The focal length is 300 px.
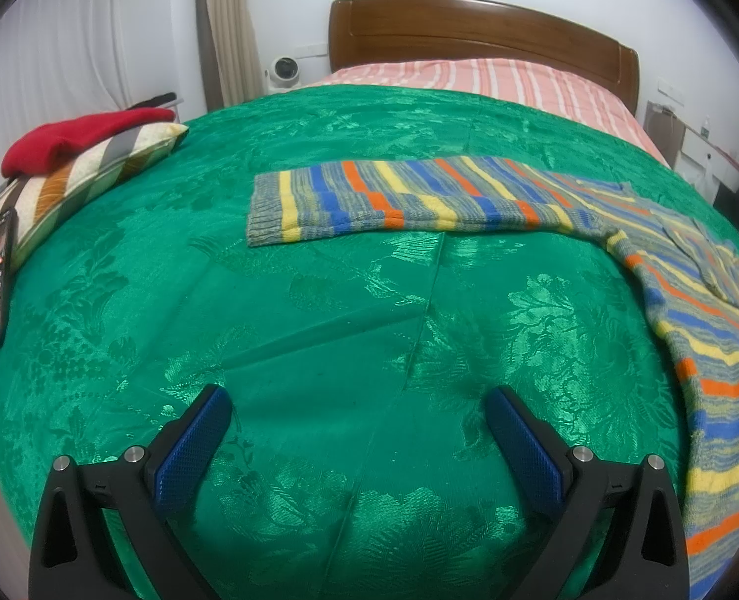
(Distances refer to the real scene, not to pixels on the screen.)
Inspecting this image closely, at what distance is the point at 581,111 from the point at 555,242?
1321 millimetres

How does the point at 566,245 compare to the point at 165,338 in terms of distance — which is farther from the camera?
the point at 566,245

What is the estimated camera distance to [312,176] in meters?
0.21

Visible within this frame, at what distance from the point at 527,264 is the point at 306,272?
0.11 metres

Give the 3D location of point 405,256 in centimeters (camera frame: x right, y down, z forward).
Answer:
(1.7, -2.1, 14.4)

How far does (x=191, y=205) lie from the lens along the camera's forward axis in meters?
0.20

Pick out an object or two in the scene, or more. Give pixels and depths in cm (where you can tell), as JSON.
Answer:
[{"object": "red garment", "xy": [79, 135]}, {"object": "small striped knit sweater", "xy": [682, 290]}, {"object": "wooden headboard", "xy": [485, 29]}, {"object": "striped pillow", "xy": [89, 171]}, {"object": "green bedspread", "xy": [312, 320], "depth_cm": 11.5}]

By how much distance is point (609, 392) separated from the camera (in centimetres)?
8.7

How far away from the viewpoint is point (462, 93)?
2.402 feet

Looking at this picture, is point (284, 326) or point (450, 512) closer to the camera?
point (450, 512)

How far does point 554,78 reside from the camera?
3.022 feet

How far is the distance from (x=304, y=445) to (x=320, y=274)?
0.251 ft

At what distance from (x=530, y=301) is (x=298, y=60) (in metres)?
2.20

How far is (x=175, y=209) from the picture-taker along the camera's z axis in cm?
19.2

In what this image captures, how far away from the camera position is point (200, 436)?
7.2 cm

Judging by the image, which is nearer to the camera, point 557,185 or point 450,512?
point 450,512

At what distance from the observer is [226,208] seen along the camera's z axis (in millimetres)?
186

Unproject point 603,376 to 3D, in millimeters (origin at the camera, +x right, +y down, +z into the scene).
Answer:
(94, 30, 93)
